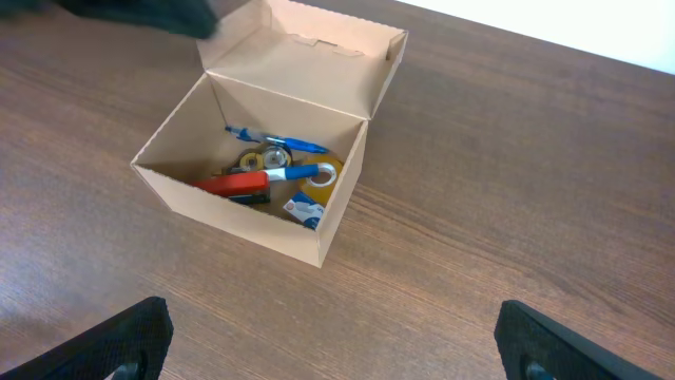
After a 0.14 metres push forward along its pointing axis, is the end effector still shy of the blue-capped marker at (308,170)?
Yes.
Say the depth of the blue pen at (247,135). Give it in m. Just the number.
0.444
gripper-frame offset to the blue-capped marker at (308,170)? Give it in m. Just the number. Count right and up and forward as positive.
[-0.032, -0.075, 0.300]
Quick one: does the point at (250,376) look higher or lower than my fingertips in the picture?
Lower.
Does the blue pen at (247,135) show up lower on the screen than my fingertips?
No.
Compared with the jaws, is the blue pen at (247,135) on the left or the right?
left
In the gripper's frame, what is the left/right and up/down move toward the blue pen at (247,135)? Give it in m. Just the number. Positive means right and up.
[-0.115, -0.050]
